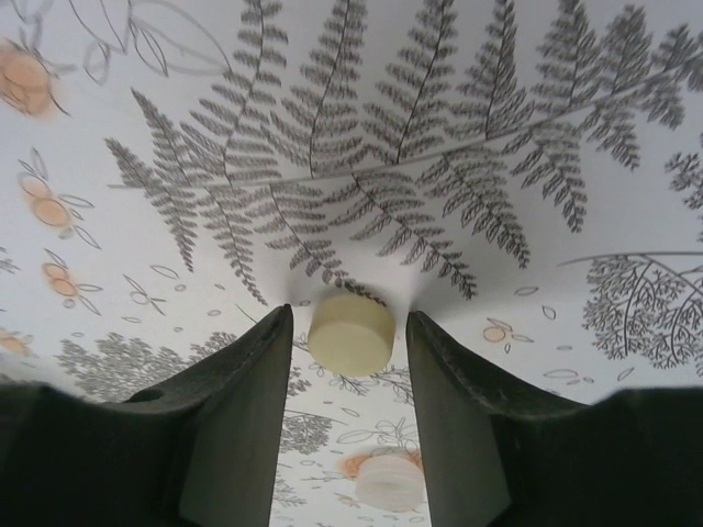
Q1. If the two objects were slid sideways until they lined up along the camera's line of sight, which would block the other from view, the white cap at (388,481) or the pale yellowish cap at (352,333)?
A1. the pale yellowish cap

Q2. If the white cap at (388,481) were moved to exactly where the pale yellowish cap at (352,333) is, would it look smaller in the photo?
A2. no

